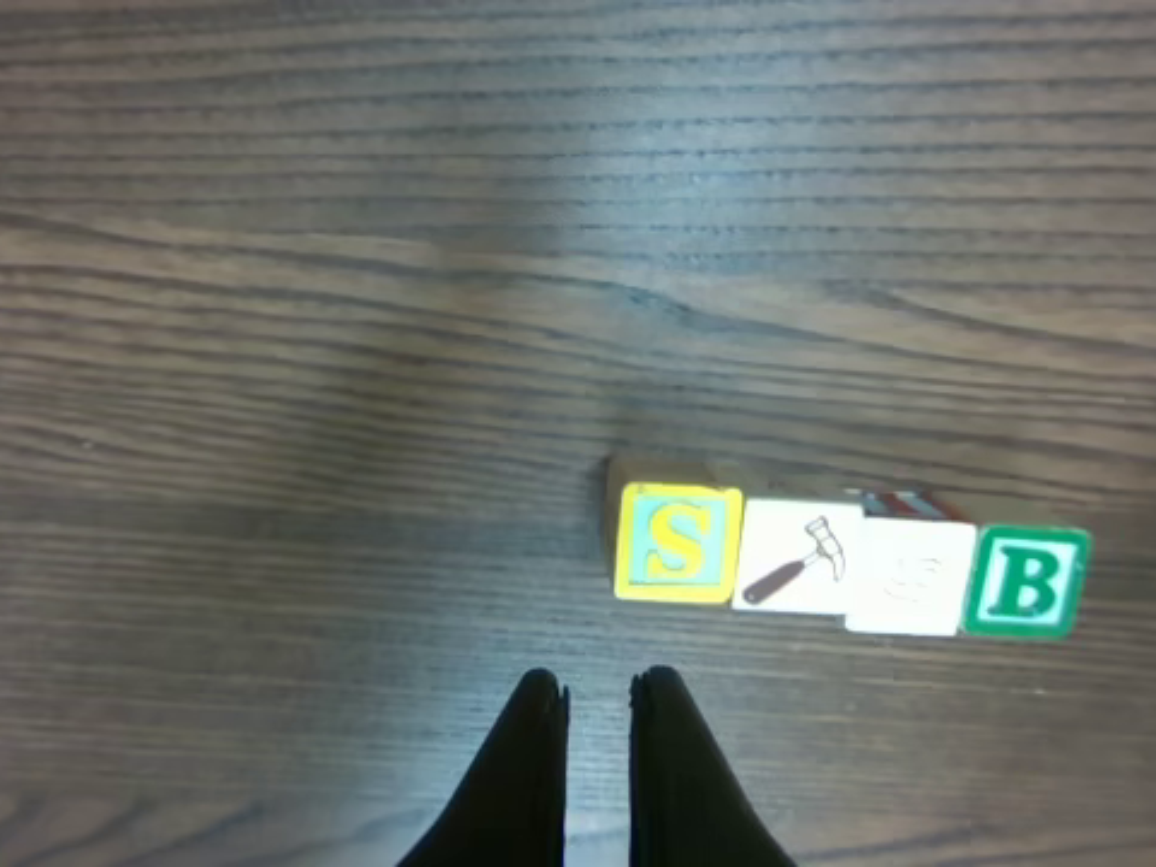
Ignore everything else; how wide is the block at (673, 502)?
It's about 3.1cm across.
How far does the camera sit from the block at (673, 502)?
Its depth is about 18.5cm.
